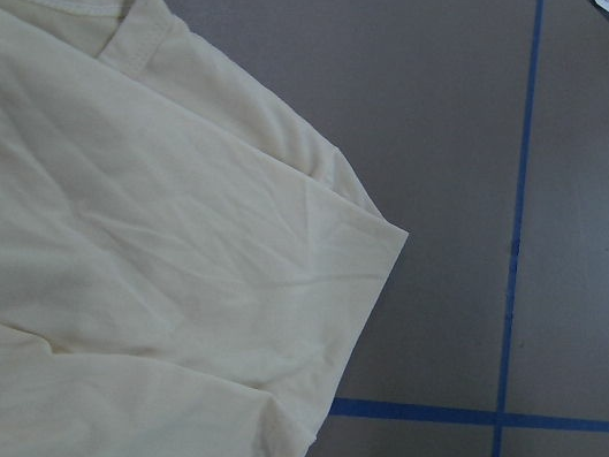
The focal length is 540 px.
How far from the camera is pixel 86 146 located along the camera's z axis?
228 millimetres

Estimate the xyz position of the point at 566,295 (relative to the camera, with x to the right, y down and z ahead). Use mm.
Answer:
(228, 58, 468)

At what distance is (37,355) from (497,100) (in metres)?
0.369

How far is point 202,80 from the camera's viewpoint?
0.264 metres

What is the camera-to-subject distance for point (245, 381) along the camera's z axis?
0.840 feet

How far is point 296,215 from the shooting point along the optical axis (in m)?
0.287

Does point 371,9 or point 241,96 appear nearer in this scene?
point 241,96

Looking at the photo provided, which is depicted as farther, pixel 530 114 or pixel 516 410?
pixel 530 114

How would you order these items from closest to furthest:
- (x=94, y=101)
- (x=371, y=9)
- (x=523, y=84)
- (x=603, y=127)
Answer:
(x=94, y=101) < (x=371, y=9) < (x=523, y=84) < (x=603, y=127)

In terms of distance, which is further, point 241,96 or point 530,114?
point 530,114

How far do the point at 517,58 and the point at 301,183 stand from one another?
26.4cm

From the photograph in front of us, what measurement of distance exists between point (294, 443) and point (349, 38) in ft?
0.773

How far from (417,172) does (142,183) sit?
0.630 feet

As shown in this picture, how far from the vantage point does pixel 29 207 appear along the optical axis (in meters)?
0.211

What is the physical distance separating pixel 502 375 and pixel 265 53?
288mm

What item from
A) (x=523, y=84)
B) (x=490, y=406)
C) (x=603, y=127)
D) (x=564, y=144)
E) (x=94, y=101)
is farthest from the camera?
(x=603, y=127)

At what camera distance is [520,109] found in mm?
444

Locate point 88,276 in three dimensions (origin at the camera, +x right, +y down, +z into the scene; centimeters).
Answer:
(-8.9, 2.0, 21.9)

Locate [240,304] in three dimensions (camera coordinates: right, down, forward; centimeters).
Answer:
(-3.2, 3.8, 26.3)

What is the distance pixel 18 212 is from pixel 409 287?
0.761 ft

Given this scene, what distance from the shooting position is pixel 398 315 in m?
0.340

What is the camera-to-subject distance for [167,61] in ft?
0.833

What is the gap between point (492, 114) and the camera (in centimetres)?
41.9
